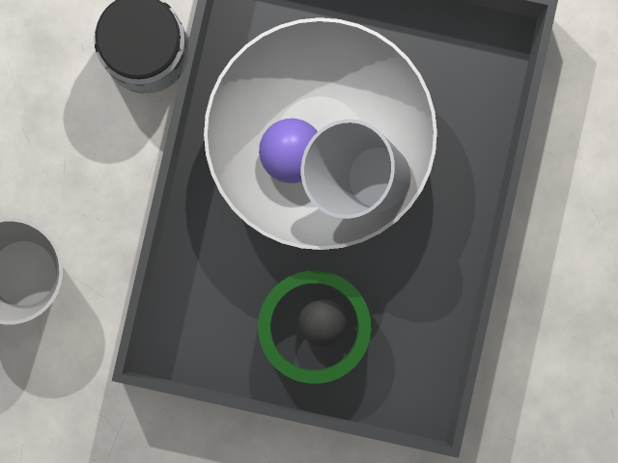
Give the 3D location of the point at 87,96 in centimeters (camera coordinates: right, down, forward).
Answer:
(-19.7, -12.0, 165.7)

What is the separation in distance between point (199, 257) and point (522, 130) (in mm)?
306

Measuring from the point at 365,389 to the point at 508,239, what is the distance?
0.184 metres

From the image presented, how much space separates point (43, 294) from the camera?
164.5cm

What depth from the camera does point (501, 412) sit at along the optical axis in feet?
5.399

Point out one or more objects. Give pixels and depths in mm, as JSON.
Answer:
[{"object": "jar", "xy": [141, 44], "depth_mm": 1565}, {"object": "bowl", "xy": [318, 94], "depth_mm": 1650}]

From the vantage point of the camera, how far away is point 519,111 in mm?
1640

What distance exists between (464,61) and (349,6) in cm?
11.4

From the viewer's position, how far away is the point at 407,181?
1586mm

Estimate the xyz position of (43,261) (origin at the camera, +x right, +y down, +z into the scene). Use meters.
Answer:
(-0.234, 0.027, 1.646)

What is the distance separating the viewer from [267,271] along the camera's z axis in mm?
1648

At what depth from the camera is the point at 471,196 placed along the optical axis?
1651 millimetres

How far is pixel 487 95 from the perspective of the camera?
65.17 inches

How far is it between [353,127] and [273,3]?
17.1 cm

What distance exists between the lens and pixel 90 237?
1651mm
